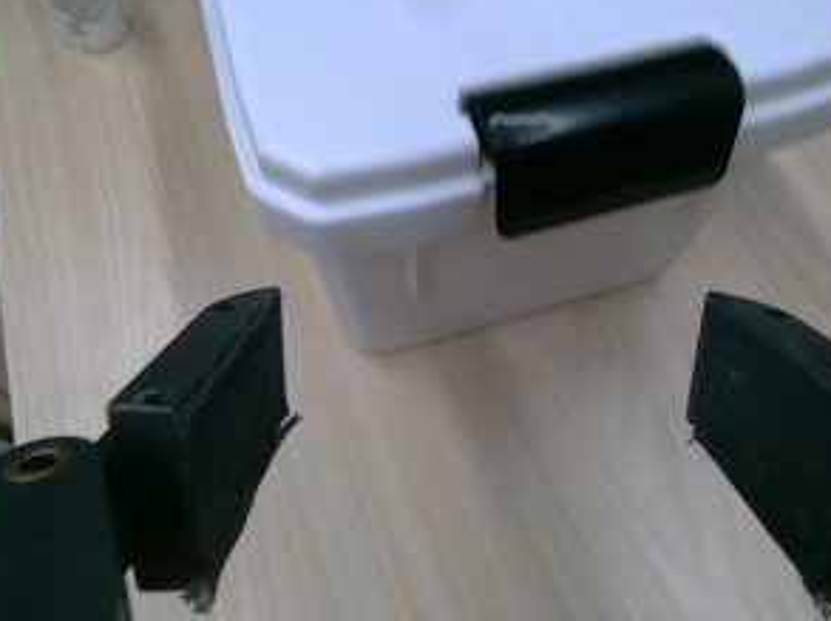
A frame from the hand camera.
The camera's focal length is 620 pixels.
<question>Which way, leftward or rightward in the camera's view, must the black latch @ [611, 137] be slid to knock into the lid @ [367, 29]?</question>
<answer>leftward</answer>
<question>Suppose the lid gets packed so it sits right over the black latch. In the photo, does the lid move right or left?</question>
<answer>right</answer>
